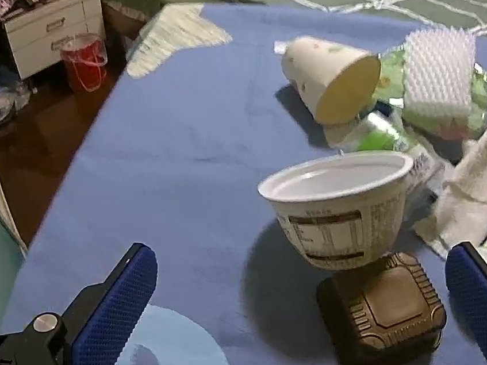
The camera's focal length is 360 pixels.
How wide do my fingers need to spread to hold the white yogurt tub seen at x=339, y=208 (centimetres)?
Best guess: 7.6 centimetres.
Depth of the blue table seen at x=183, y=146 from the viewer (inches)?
The camera is 12.0 inches from the blue table seen at x=183, y=146.
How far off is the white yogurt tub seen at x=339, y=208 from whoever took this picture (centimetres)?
Somewhere near 17.9 centimetres.
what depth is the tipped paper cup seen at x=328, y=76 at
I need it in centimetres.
31.3 centimetres, roughly.
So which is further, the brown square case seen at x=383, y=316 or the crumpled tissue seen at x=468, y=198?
The crumpled tissue is further away.
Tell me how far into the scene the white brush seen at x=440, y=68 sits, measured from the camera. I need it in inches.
Looks like 12.9 inches.
